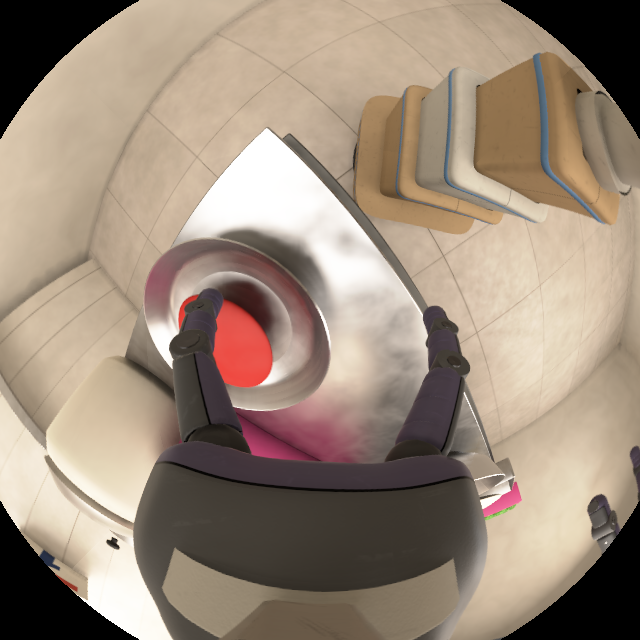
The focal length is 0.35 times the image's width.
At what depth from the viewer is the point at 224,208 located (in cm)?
16.5

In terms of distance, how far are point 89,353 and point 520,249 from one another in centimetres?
270.7

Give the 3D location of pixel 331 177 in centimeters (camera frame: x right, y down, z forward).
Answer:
(1.1, -14.1, 18.7)

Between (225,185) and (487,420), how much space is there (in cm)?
272.4

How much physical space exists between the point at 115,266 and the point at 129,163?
30.31 inches

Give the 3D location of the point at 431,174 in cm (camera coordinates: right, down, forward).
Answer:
(21.9, -28.6, 33.1)

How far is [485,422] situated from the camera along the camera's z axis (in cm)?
174.5

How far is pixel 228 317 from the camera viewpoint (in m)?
0.166

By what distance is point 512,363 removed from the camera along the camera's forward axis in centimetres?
129.2

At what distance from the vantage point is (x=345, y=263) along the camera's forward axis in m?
0.185

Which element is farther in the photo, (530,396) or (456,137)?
(530,396)

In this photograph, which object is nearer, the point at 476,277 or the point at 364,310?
the point at 364,310

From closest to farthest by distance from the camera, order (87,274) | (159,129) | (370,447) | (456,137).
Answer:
(456,137)
(370,447)
(159,129)
(87,274)

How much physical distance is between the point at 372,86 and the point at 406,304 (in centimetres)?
108.1

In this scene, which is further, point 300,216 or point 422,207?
point 422,207

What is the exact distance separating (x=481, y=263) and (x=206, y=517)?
1328mm

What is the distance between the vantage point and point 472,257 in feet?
3.083

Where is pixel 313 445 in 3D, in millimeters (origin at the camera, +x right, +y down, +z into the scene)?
(-12, 232, 365)

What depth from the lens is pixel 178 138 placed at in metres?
0.704

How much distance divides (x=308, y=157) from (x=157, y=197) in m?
1.267

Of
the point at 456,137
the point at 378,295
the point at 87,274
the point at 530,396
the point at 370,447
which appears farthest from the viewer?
the point at 530,396

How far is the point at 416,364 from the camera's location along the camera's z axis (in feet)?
0.785

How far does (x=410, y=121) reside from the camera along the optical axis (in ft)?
1.111
